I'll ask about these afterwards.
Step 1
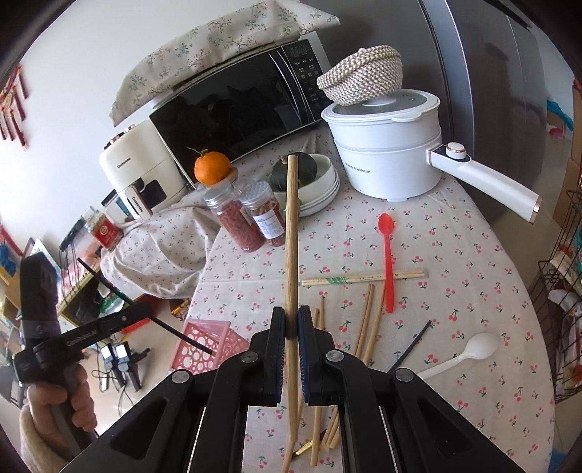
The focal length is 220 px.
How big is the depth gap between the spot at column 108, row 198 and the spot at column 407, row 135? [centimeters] about 31.5 centimeters
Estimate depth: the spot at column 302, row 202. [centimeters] about 41.7 centimeters
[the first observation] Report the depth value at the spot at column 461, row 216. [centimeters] about 30.9 centimeters
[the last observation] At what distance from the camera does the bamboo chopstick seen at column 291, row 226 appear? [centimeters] about 12.1 centimeters
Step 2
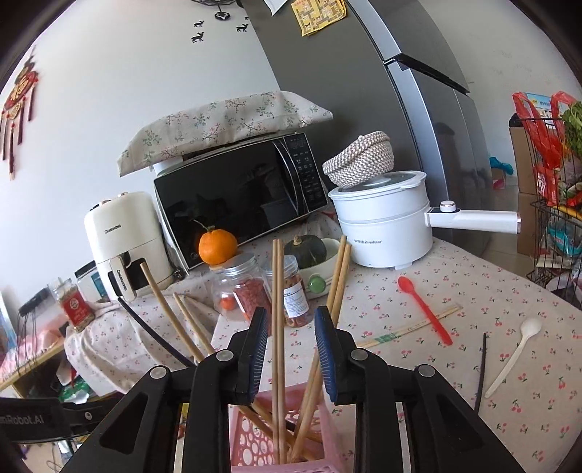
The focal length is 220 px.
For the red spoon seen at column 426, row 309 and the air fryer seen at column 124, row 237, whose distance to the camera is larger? the air fryer
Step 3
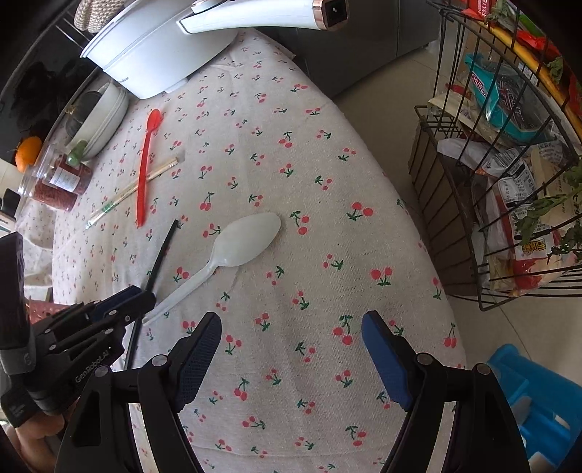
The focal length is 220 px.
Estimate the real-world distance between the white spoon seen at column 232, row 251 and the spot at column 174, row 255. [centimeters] about 6.8 centimeters
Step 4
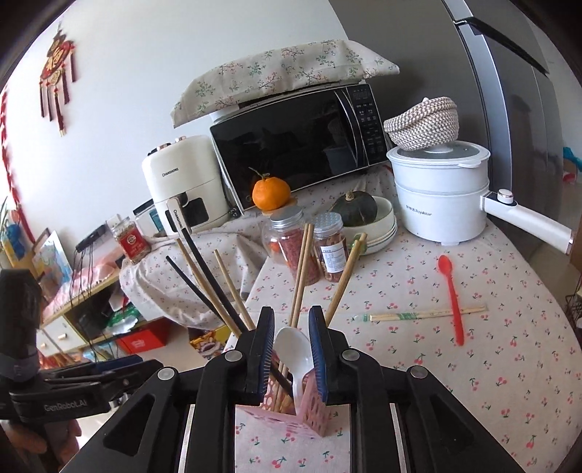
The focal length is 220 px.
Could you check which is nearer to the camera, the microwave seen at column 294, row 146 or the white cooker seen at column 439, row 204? the white cooker
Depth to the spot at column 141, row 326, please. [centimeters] about 78.6 centimeters
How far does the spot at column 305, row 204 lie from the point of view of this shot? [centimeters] about 61.7 centimeters
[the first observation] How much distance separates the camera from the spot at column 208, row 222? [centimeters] about 62.3 centimeters
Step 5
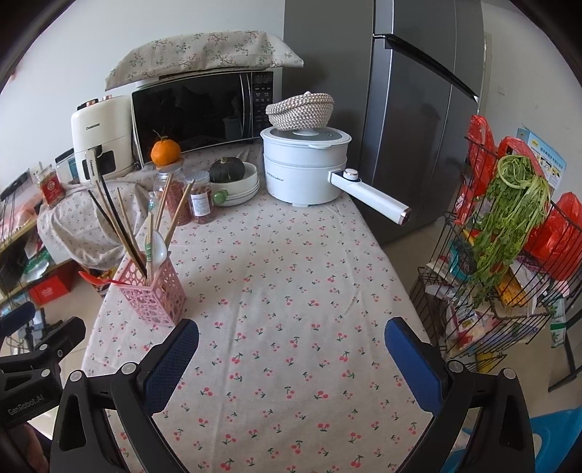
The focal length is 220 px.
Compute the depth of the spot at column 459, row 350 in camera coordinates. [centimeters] about 32.0 centimeters
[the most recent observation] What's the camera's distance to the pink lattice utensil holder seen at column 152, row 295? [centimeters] about 25.6 centimeters
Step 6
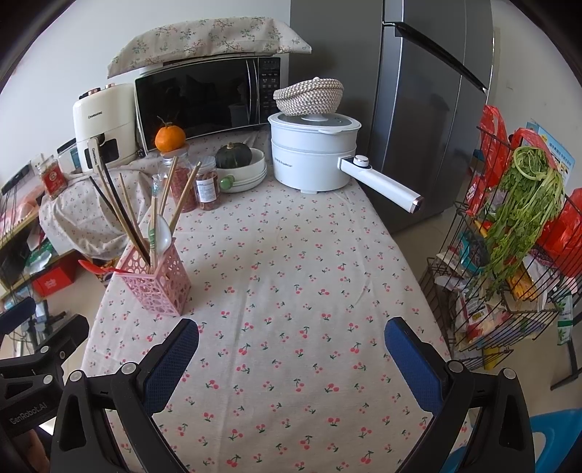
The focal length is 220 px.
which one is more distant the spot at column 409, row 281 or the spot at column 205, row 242 the spot at column 205, row 242
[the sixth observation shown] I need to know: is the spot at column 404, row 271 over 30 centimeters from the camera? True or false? true
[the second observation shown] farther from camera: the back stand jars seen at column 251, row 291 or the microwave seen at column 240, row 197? the microwave
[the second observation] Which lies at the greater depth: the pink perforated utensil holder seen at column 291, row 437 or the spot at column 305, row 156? the spot at column 305, row 156
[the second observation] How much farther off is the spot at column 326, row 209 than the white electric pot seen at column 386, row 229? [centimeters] about 37.3 centimeters
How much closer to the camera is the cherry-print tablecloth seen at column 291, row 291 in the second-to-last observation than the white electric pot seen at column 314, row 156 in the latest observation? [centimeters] 9.0 centimeters
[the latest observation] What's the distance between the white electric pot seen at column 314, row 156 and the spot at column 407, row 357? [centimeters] about 47.0 centimeters
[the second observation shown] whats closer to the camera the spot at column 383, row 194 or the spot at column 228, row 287 the spot at column 383, row 194
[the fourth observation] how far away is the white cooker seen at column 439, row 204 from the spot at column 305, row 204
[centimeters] about 36.8 centimeters
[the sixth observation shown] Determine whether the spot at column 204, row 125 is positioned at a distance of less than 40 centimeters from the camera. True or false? false
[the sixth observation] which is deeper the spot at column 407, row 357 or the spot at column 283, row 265 the spot at column 283, row 265
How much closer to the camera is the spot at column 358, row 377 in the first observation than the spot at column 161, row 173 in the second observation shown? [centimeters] 38.1 centimeters
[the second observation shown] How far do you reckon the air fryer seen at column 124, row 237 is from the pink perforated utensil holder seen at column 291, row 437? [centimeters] about 57.3 centimeters
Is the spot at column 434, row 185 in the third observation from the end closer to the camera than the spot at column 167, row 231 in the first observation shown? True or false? true
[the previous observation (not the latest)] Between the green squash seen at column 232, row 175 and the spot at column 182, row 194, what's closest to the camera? the spot at column 182, row 194
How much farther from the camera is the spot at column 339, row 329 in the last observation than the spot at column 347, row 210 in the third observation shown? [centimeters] 15.8 centimeters
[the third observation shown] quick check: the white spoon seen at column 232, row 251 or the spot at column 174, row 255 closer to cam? the white spoon seen at column 232, row 251
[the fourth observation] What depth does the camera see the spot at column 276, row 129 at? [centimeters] about 48.4 centimeters
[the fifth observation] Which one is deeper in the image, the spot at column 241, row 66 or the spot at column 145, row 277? the spot at column 241, row 66
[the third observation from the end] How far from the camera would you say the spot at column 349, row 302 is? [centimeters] about 36.1 centimeters
